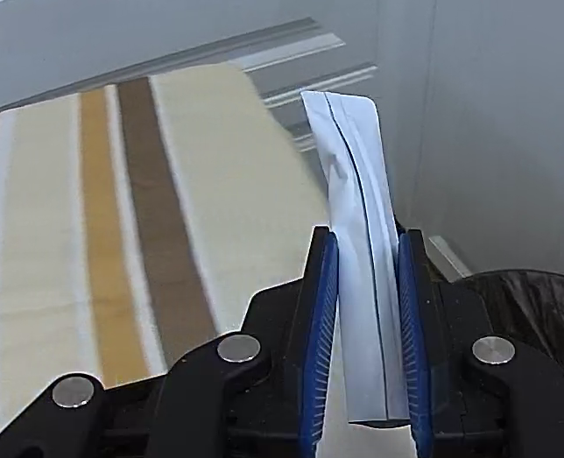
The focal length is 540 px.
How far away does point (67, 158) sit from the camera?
359 millimetres

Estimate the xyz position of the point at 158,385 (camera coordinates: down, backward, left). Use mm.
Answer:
(26, -84, 20)

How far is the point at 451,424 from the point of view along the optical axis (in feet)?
0.235

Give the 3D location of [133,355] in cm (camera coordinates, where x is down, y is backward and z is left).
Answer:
(6.3, -25.1, 7.2)

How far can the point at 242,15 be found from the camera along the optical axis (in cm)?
57.4

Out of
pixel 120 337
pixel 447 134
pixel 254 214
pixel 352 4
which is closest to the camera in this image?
pixel 120 337

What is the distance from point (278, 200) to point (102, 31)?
332 millimetres

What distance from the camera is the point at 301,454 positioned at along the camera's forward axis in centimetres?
7.4

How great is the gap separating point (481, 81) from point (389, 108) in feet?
0.672

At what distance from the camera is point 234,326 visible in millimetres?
260

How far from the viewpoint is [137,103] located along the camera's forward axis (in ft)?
1.302

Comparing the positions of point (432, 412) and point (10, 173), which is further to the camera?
point (10, 173)

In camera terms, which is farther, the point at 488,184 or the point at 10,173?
the point at 488,184

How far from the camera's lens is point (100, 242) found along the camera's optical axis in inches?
11.92

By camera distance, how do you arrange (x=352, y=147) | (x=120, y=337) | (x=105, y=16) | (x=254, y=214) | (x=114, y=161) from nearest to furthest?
(x=352, y=147)
(x=120, y=337)
(x=254, y=214)
(x=114, y=161)
(x=105, y=16)

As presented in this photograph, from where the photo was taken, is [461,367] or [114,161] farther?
[114,161]

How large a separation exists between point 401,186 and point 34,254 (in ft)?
2.208

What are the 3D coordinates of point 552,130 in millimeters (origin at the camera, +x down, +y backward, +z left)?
(-92, -489, -271)

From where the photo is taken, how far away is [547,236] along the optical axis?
0.564 m

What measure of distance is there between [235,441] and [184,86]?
0.369 metres

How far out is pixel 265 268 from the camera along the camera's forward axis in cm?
28.3

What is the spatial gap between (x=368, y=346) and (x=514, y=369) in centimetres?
4.7

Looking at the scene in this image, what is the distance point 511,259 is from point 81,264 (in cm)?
54.2
